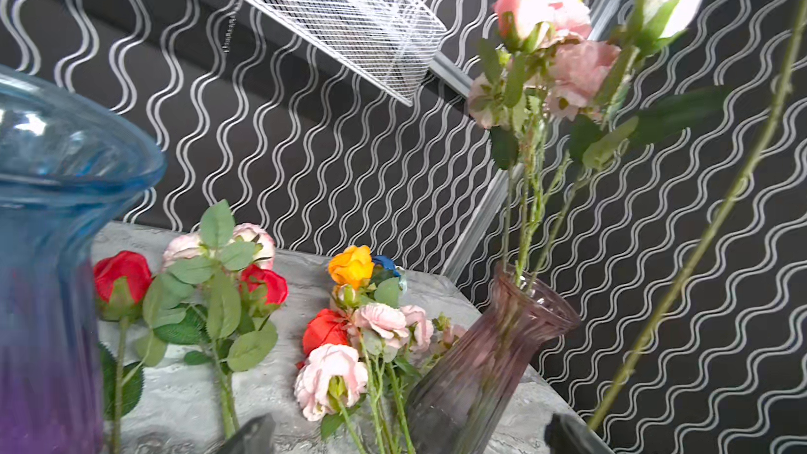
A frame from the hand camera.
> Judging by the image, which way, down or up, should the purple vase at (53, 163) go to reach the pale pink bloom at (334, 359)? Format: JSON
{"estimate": "down"}
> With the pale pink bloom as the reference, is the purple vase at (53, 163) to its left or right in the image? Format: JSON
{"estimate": "left"}
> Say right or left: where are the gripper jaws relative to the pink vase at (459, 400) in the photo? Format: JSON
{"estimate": "left"}
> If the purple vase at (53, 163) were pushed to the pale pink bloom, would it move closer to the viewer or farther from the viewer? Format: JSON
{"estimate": "farther"}
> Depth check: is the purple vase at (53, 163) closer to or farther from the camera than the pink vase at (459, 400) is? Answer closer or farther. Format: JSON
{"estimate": "closer"}
